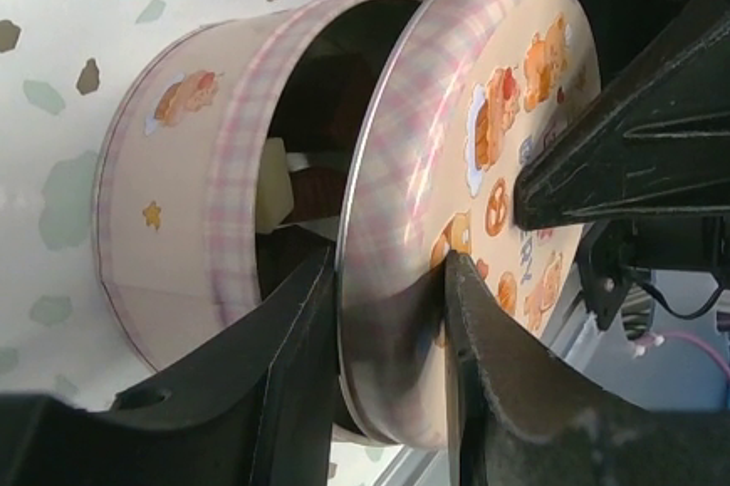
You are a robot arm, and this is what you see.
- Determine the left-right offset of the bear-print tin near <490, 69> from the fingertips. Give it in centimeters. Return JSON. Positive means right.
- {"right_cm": 2.3}
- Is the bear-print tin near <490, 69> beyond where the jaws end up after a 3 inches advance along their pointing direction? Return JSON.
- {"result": false}
